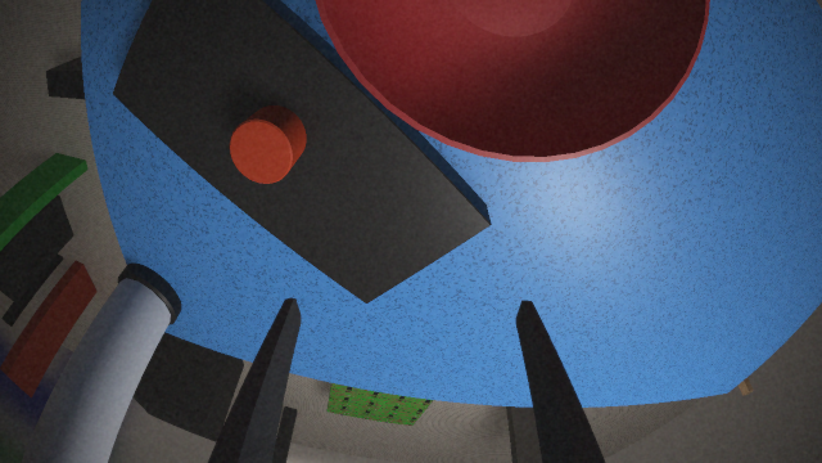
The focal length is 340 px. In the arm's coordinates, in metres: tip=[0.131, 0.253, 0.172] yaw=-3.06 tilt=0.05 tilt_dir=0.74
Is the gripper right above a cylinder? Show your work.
Cylinder: pixel (267, 144)
Going straight down, the gripper lands at: (417, 156)
Gap right in the image ≈ -0.076 m
Gap up in the image ≈ 0.018 m
Image right, in the arm's axes = (cos(yaw), sin(yaw)) = (cos(-3.06), sin(-3.06)) = (-0.997, -0.082)
Image up, in the arm's axes = (-sin(yaw), cos(yaw)) = (0.082, -0.997)
Move = gap right * image right + gap up * image up = -0.076 * (-0.997, -0.082) + 0.018 * (0.082, -0.997) = (0.077, -0.012) m
Target = tip + move = (0.131, 0.253) + (0.077, -0.012) = (0.208, 0.241) m
Distance to move = sqrt(0.077^2 + (-0.012)^2) = 0.078 m
Lined up (within 0.02 m)? 0.078 >= 0.02, so no
